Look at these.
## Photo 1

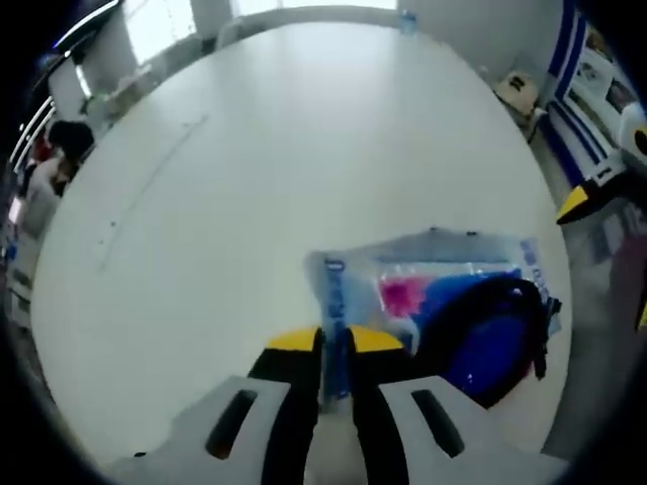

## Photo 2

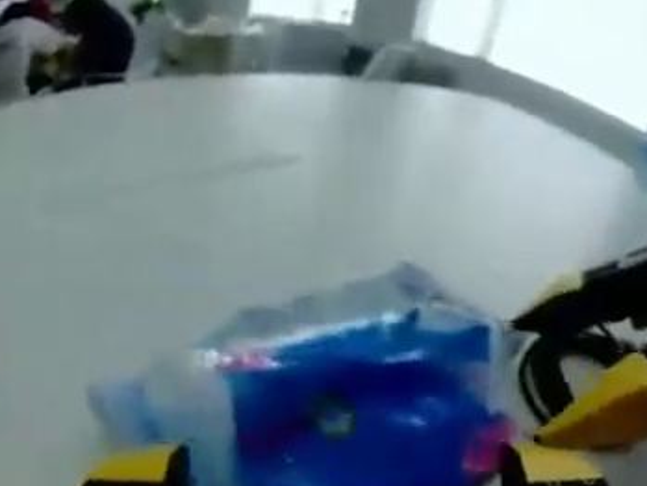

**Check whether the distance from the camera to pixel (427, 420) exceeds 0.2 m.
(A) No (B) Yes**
A

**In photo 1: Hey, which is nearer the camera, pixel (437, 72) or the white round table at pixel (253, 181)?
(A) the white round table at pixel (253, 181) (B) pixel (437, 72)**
A

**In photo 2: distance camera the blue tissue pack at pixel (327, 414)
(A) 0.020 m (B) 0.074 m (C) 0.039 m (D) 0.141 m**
D

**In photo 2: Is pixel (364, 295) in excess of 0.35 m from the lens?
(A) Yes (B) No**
B

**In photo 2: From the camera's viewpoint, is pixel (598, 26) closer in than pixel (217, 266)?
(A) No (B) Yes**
A

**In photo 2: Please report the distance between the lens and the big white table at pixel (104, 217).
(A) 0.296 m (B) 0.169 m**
A

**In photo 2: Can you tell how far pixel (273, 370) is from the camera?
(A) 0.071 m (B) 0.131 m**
B

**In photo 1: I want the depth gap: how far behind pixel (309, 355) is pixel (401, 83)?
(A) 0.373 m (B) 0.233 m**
B

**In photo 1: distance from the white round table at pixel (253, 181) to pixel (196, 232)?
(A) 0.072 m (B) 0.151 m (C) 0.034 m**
A

